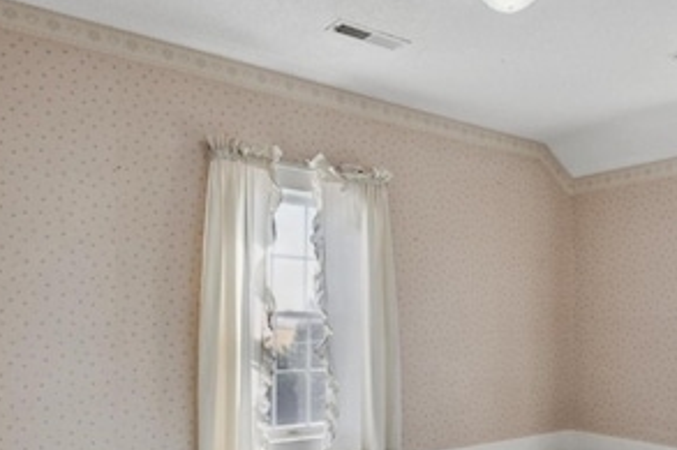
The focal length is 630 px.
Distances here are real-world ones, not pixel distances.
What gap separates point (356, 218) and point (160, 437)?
1.72 meters

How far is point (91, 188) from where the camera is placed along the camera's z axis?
10.8 feet

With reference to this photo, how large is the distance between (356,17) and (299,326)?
5.76 ft

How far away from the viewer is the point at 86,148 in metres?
3.33

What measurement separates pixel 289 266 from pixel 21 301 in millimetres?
1423

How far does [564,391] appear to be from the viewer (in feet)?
16.2

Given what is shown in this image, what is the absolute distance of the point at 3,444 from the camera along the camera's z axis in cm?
292

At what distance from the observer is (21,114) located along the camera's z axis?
3201mm

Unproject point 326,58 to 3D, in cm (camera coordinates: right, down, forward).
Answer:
(-3, -88, 370)

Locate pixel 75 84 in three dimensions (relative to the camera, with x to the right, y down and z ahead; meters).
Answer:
(-1.24, -0.64, 3.35)

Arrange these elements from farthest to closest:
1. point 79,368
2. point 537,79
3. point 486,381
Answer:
point 486,381, point 537,79, point 79,368

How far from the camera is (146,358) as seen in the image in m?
3.30

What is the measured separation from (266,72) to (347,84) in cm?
50

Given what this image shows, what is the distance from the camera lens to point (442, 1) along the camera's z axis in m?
2.98

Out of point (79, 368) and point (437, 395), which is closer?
point (79, 368)

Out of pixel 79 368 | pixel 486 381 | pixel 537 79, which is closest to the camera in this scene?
pixel 79 368

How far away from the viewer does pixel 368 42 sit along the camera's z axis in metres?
3.46

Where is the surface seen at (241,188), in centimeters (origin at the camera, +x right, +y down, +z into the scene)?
(-51, -17, 362)

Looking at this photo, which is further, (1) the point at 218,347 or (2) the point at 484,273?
(2) the point at 484,273

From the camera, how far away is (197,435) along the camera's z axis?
10.9 feet

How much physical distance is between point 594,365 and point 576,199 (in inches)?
55.2

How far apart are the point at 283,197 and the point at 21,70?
1403mm

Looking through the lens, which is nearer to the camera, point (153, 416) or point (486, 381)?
point (153, 416)
